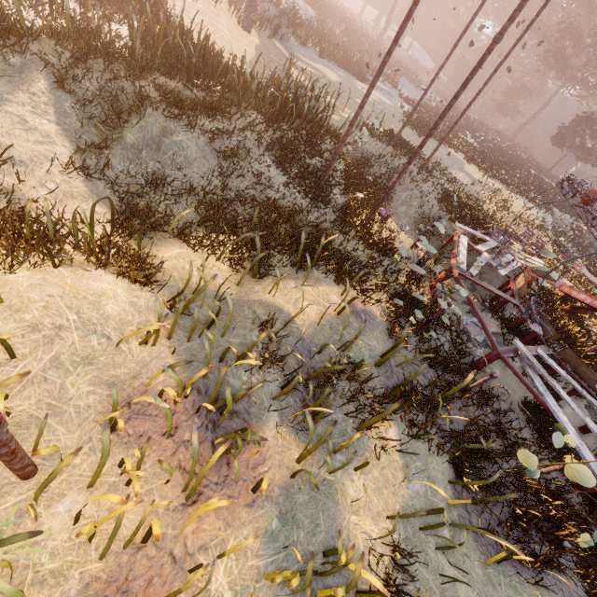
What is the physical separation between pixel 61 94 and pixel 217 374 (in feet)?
24.4

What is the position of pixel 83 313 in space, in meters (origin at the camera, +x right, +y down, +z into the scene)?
(-3.08, 0.22, 4.28)

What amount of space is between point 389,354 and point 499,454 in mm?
3019

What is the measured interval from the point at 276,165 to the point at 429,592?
10450 millimetres

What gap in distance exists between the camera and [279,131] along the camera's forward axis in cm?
1019

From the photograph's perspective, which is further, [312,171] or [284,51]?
[284,51]

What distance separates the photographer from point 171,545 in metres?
3.36

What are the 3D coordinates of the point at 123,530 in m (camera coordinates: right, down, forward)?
(-1.93, 2.56, 3.29)

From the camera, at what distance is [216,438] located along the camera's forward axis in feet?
14.5

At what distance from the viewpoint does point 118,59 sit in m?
7.55

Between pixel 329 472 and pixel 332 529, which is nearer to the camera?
pixel 332 529

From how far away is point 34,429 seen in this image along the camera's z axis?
3.44m

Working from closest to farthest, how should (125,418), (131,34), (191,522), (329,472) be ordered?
(191,522) → (125,418) → (329,472) → (131,34)

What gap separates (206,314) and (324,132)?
967 cm

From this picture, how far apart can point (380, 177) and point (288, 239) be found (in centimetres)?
834

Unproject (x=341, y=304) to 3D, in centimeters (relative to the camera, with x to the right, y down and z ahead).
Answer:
(108, 15, 746)

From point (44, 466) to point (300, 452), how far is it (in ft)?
10.9

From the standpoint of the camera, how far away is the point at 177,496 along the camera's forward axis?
3775mm

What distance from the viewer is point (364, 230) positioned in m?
10.4

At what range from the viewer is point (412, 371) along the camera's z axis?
7.17 metres

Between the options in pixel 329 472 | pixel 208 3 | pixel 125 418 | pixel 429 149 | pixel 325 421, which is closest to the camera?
pixel 125 418

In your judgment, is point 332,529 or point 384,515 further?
point 384,515

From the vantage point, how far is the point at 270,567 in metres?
3.72
